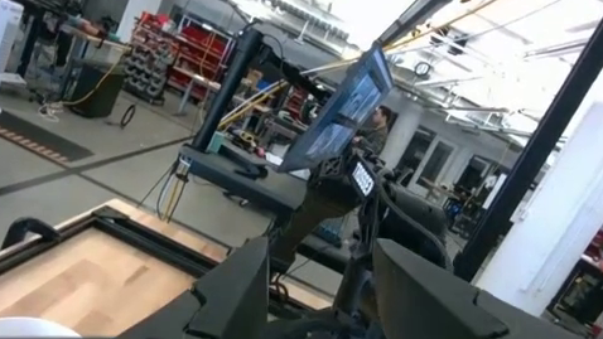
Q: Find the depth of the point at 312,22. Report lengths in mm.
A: Maybe 5010 millimetres.
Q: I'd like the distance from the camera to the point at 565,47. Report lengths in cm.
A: Depth: 410.5 centimetres.
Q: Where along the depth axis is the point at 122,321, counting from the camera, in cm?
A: Depth: 61.5 centimetres.
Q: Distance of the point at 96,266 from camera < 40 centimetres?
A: no
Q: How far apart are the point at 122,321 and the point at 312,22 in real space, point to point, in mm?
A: About 4854 millimetres.
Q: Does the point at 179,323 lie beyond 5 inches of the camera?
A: no
